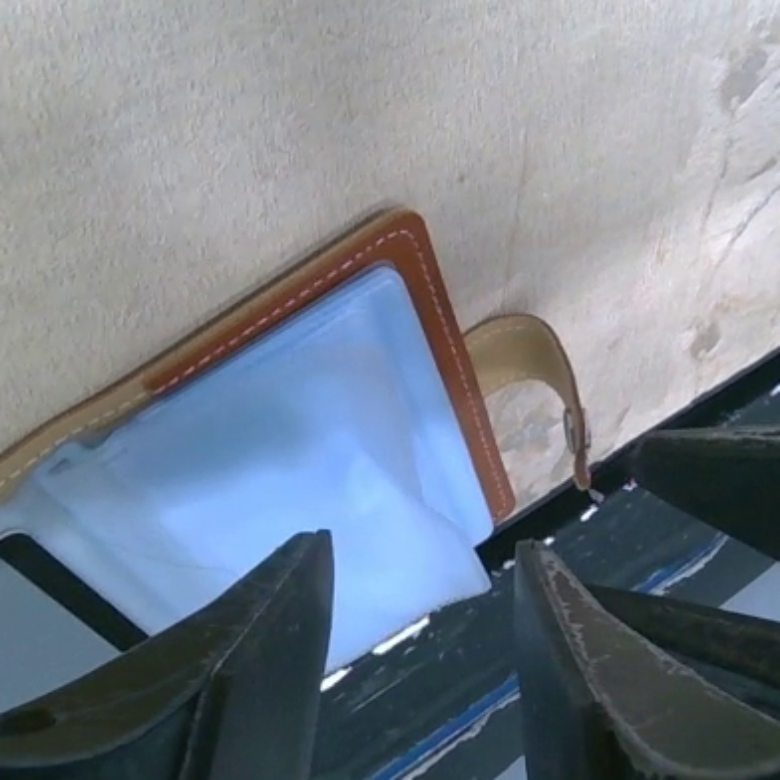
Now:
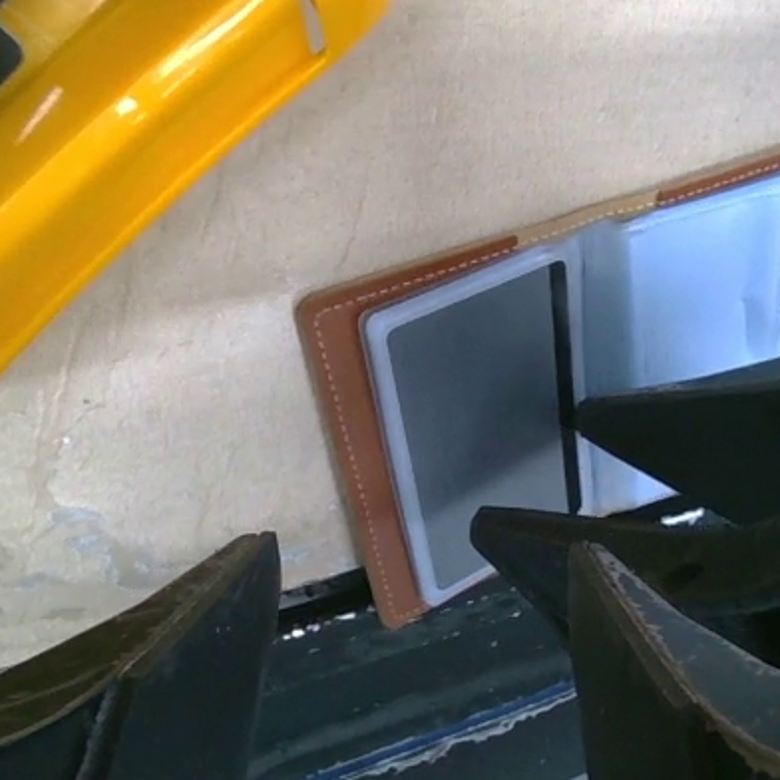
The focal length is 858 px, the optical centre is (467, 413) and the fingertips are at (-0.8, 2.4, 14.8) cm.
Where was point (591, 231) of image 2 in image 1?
[50, 472]
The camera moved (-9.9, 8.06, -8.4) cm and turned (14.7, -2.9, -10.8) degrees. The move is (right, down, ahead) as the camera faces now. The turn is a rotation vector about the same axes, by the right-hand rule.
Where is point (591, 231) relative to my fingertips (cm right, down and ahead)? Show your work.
In image 1: (50, 472)
Lens distortion: small
Corrected for the turn = (50, 472) rotated by (-14.7, 2.9, 10.8) degrees = (63, 618)
Disparity in x = 63 - 591 = -528 px
Pixels from centre = 63 - 467 = -404 px
Depth = (focal length * move right - pixels from centre * move ahead) / disparity = (858 * (-9.9) - (-404) * (-8.4)) / (-528) = (-8494.2 - 3393.6) / (-528) = -11887.8 / (-528) = 22.5 cm
Right of the camera = (x - centre x) * depth / focal length = (591 - 467) * 22.5 / 858 = 3.3 cm
Down from the camera = (y - centre y) * depth / focal length = (231 - 413) * 22.5 / 858 = -4.8 cm
Offset = (right, down, depth) - fingertips = (3.3, -4.8, 22.5) - (-0.8, 2.4, 14.8) = (4.1, -7.2, 7.7) cm
Between the fingers? no
